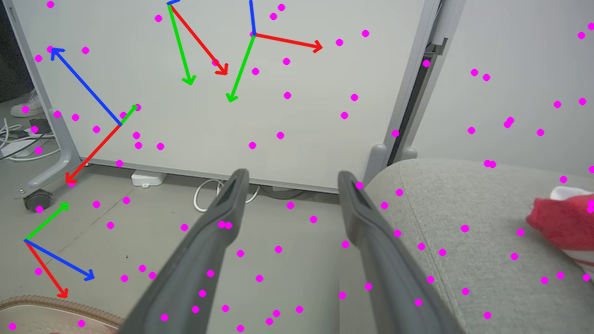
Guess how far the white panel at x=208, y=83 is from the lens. The white panel at x=208, y=83 sits 56.9 centimeters from the camera.
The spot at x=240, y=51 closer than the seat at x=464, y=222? no
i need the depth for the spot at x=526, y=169 The depth of the spot at x=526, y=169 is 32.0 centimeters.
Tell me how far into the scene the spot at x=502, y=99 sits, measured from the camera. The spot at x=502, y=99 lies at roughly 51.4 centimeters from the camera.
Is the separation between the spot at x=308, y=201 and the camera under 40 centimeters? no
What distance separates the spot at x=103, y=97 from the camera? The z-distance from the camera to the spot at x=103, y=97 is 61.9 centimeters.
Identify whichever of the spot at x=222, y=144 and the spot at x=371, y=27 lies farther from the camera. Of the spot at x=222, y=144 and the spot at x=371, y=27, the one farther from the camera is the spot at x=222, y=144.
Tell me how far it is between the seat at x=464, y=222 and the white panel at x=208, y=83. The 3D distance between the seat at x=464, y=222 and the white panel at x=208, y=83 comes to 58.2 centimeters.
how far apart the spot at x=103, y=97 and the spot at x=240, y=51 The 3D distance between the spot at x=103, y=97 and the spot at x=240, y=51 comes to 42.5 centimeters.
